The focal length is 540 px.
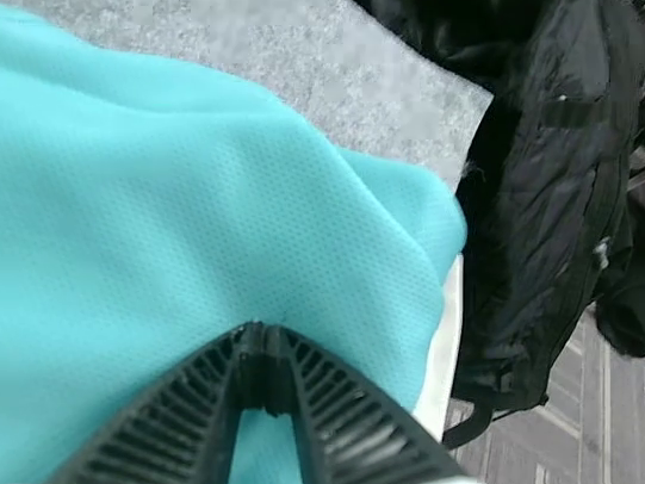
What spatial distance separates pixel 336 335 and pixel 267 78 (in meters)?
0.188

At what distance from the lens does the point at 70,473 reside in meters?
0.079

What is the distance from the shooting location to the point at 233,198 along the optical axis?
0.129m

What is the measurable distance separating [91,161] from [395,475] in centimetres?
9.4

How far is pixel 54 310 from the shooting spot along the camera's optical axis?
0.389ft

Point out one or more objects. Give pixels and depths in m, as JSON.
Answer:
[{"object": "teal shirt", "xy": [123, 210], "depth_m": 0.126}]

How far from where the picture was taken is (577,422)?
131.0 centimetres

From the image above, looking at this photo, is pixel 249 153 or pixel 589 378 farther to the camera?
pixel 589 378

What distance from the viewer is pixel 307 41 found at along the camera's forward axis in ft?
1.003

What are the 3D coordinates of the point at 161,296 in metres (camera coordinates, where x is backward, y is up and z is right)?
(-0.125, -0.013, -0.037)

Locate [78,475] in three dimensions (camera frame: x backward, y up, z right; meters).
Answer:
(-0.079, -0.034, -0.035)

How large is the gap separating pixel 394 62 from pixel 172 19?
0.457 feet

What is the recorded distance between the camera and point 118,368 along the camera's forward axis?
117 mm

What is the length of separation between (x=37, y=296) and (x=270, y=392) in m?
0.055

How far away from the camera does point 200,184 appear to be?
12.8 cm

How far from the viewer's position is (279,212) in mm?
129

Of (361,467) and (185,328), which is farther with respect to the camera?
(185,328)

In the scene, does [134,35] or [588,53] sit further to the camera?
[588,53]
